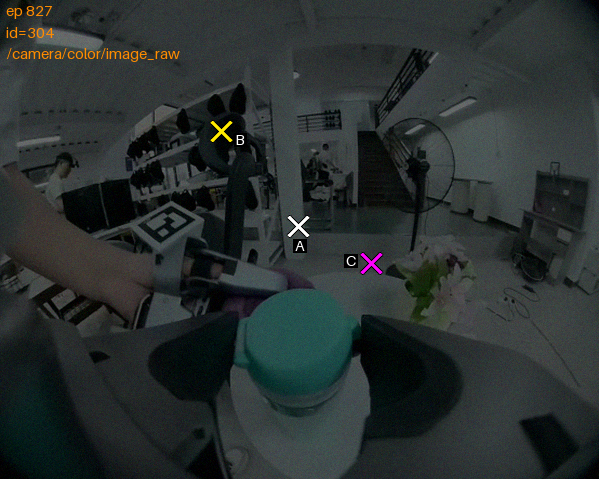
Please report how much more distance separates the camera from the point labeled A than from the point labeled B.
1.58 m.
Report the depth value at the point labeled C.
1.77 m.
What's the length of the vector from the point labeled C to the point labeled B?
1.83 m.
